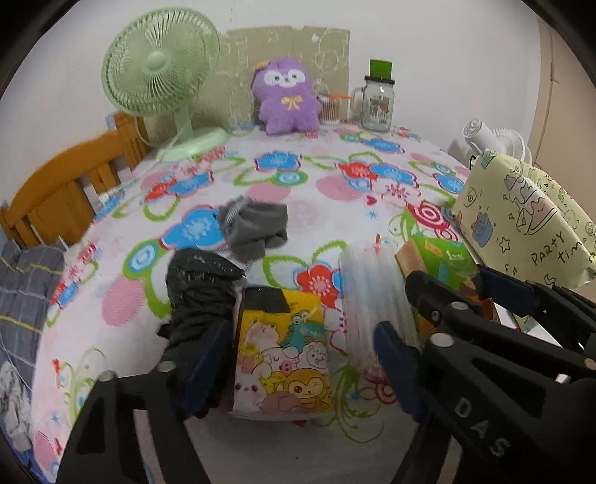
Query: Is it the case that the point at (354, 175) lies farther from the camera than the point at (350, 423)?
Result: Yes
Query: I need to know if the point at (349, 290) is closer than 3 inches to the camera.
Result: No
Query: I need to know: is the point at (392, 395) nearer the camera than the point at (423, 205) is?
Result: Yes
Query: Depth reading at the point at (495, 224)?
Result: 6.0 inches
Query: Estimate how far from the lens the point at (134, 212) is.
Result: 10.1 inches
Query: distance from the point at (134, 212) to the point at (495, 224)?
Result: 16.9 inches
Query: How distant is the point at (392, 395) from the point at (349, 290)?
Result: 3.1 inches
